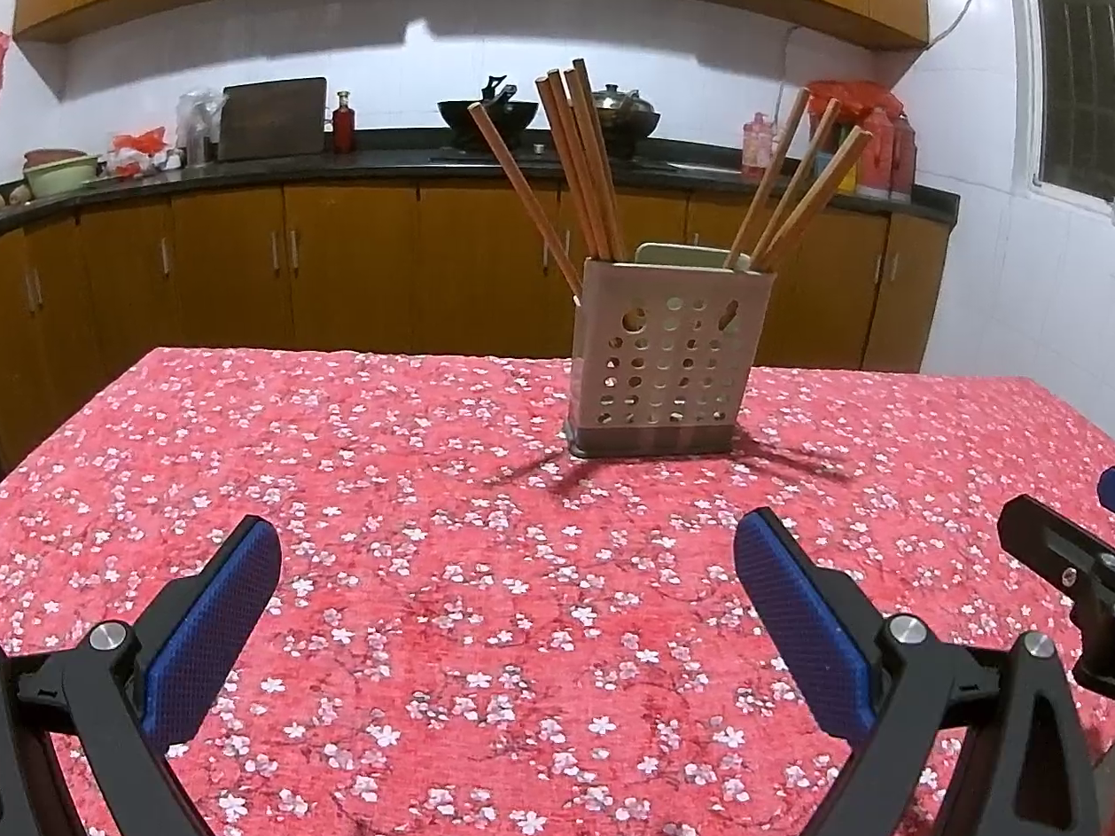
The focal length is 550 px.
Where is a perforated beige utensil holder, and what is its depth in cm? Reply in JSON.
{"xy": [665, 325], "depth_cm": 34.9}
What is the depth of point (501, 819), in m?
0.148
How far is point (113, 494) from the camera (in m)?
0.294
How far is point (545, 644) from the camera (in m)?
0.232
